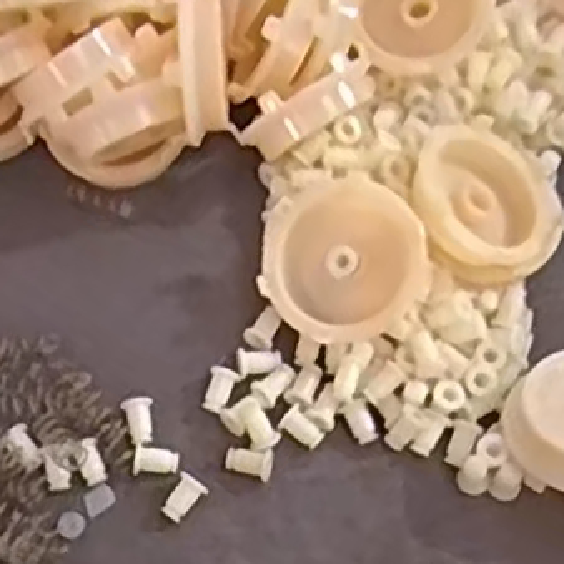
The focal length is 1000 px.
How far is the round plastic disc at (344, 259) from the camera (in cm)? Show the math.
Edges: (261, 261), (431, 262)
Actual span ≈ 6.2 cm
Span in pixels = √((431 − 261)² + (262 − 261)²) = 170 px
Depth = focal length × actual span / span in pixels = 1000 × 6.2 / 170 = 36.5 cm
